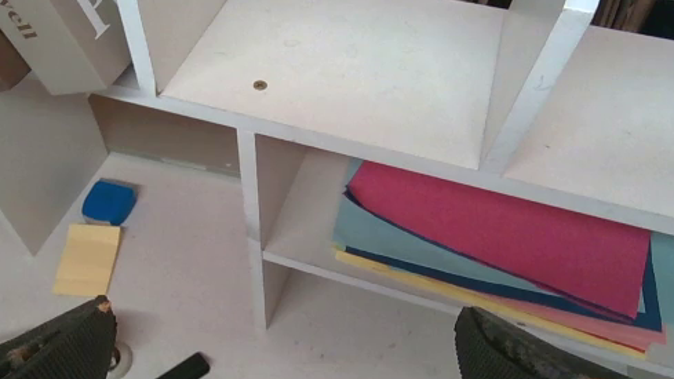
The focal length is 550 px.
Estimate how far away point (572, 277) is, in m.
0.365
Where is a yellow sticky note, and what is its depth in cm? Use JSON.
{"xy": [91, 244], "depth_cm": 53.4}
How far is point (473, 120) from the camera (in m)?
0.288
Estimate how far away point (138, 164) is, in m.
0.606
